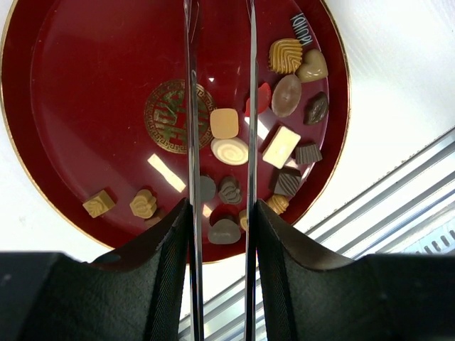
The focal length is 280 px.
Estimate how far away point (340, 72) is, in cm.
23.7
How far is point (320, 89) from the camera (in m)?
0.256
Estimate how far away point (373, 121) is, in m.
0.272
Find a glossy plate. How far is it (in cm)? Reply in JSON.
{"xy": [94, 69], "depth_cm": 25.0}
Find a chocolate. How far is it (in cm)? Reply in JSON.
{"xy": [316, 109], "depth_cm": 25.4}
